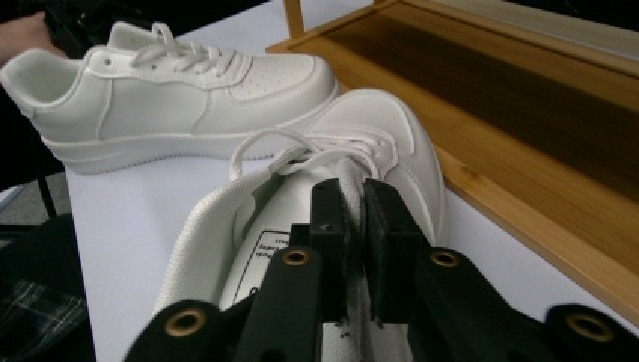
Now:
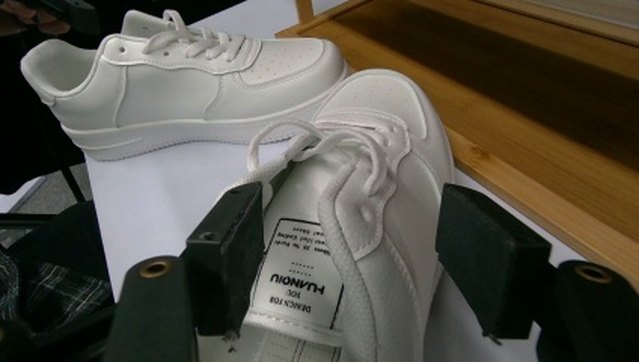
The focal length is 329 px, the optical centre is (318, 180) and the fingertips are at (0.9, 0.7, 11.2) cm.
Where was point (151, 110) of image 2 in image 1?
[137, 124]
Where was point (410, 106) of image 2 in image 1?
[399, 123]
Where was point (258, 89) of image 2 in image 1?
[247, 105]
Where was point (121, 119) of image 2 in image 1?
[105, 132]
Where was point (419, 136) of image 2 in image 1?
[407, 151]
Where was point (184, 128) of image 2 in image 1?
[171, 143]
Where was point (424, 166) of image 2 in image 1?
[411, 180]
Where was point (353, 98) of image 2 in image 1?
[342, 115]
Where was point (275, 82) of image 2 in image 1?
[264, 98]
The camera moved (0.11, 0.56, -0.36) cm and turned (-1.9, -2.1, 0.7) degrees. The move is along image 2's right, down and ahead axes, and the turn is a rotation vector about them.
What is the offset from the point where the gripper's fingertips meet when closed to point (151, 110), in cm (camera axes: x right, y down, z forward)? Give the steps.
Same point in image 1: (137, 124)
Lens distortion: small
Without the rotation = (137, 124) rotated by (1.9, 2.1, -0.7) degrees = (151, 116)
Shift in y = 116 − 110 = 6 px, too small to triangulate
Depth ≈ 27.9 cm
Right of the camera ≈ -14.3 cm
Down from the camera ≈ -6.0 cm
From the fingertips = (right, down, depth) − fingertips = (-14.3, -6.0, 27.9) − (0.9, 0.7, 11.2) = (-15.2, -6.7, 16.7) cm
Would the fingertips close on that exact spot? no
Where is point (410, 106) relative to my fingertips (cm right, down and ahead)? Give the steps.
Same point in image 1: (399, 123)
Lens distortion: small
Without the rotation = (399, 123) rotated by (1.9, 2.1, -0.7) degrees = (412, 110)
Shift in y = 110 − 106 = 4 px, too small to triangulate
Depth ≈ 20.1 cm
Right of the camera = (x − centre x) × depth / focal length = (410 − 318) × 20.1 / 329 = 5.6 cm
Down from the camera = (y − centre y) × depth / focal length = (106 − 180) × 20.1 / 329 = -4.5 cm
From the fingertips = (right, down, depth) − fingertips = (5.6, -4.5, 20.1) − (0.9, 0.7, 11.2) = (4.7, -5.2, 8.9) cm
Would the fingertips close on that exact spot? no
